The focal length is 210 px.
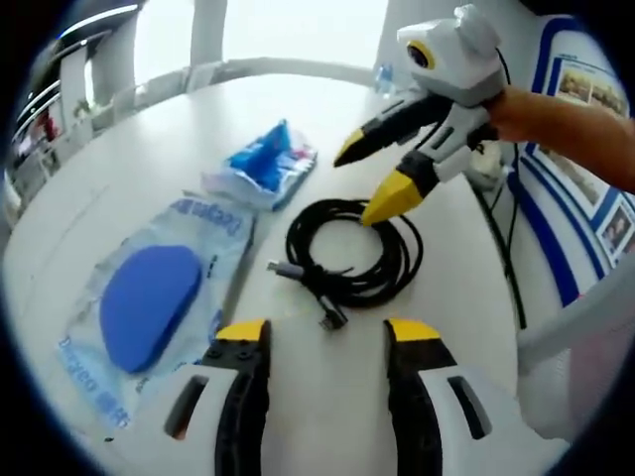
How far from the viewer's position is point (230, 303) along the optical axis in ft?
0.43

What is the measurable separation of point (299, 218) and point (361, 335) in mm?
109

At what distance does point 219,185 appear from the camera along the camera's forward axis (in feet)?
0.63

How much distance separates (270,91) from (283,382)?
0.86 m

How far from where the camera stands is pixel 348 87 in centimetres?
100.2

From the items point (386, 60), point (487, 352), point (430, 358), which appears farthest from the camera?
point (386, 60)

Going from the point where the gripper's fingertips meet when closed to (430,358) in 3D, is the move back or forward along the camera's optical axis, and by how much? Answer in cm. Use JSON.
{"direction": "back", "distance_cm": 5.4}

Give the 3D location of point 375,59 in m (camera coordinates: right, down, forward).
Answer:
(0.456, -1.603, 1.424)

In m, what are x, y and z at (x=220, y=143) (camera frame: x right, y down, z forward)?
(-0.175, -0.149, 0.296)

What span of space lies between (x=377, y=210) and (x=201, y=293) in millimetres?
130

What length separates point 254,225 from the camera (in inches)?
6.32

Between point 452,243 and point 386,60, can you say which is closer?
point 452,243

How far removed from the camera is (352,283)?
0.472ft

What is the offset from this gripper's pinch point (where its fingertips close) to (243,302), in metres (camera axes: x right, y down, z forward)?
(-0.055, -0.002, 0.009)

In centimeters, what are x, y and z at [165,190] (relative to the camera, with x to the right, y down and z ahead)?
(-19.7, -5.2, 19.9)

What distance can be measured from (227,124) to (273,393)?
1.483 ft

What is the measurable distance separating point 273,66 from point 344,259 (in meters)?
2.39

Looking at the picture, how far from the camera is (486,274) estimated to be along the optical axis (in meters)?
0.18

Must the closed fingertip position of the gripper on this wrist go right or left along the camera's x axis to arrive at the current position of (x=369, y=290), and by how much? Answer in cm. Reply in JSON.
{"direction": "right", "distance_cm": 3.5}

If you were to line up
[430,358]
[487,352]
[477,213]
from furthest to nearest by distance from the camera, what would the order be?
1. [477,213]
2. [487,352]
3. [430,358]

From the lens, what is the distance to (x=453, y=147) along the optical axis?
0.11 metres

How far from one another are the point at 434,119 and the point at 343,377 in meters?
0.22

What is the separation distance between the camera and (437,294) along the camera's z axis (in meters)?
0.16

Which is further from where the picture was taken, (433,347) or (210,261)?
(210,261)

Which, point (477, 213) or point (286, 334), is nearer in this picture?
point (286, 334)

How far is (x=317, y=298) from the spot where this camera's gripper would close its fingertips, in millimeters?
14

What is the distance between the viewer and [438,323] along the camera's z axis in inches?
5.46
